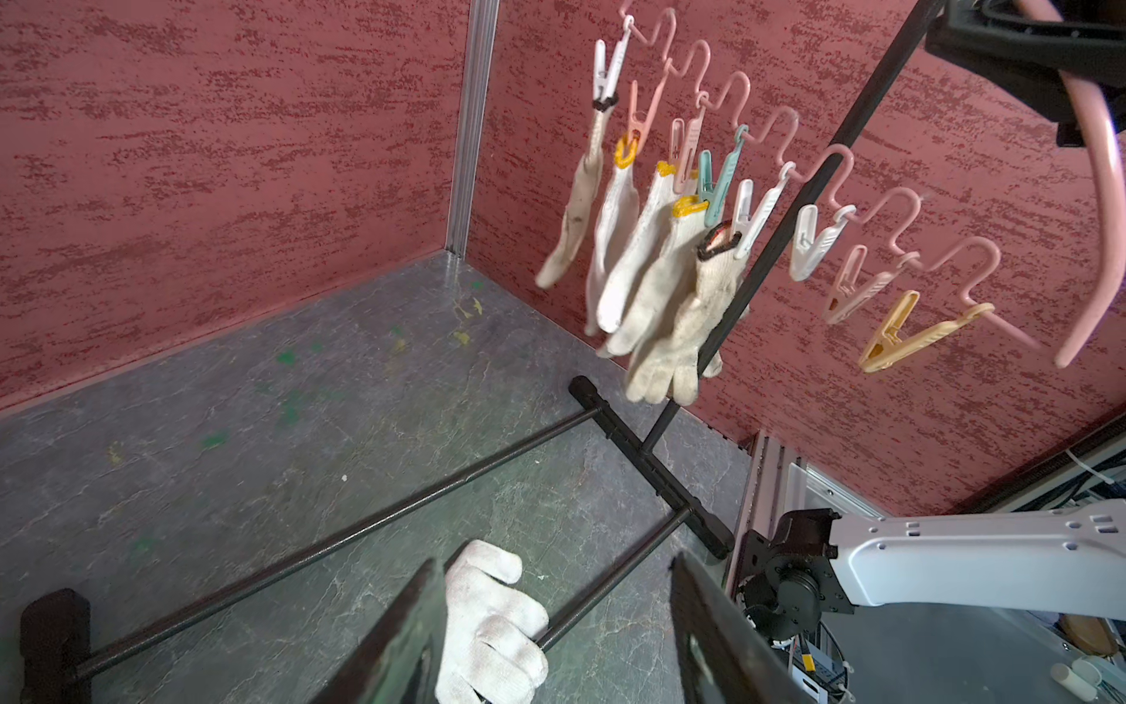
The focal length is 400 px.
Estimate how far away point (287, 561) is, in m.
0.375
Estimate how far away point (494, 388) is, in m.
0.615
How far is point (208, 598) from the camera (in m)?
0.342
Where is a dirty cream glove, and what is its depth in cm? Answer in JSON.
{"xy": [662, 365], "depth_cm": 38.5}
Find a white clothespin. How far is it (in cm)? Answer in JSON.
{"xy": [811, 247], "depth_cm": 31.1}
